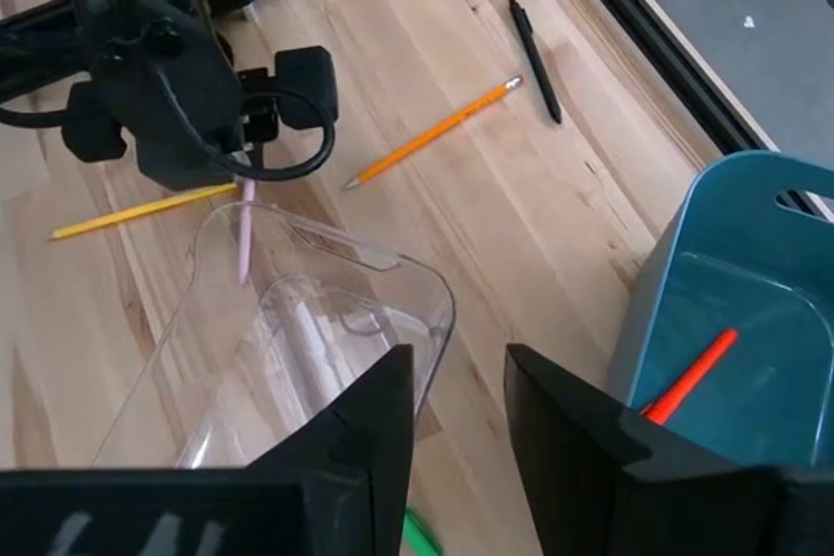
Checking alignment with the orange pencil @ (494, 94): does the arm go left or right? right
In this image, is the teal bin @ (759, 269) less than 80 centimetres from the tips of the fingers? (yes/no) Yes.
how far in front of the tool tip is the orange pencil @ (494, 94), along the approach
Give it in cm. Leave out the unit. 39.1
Do the fingers need to come up or go down in the wrist cam's view to aim at the orange pencil @ (494, 94)? up
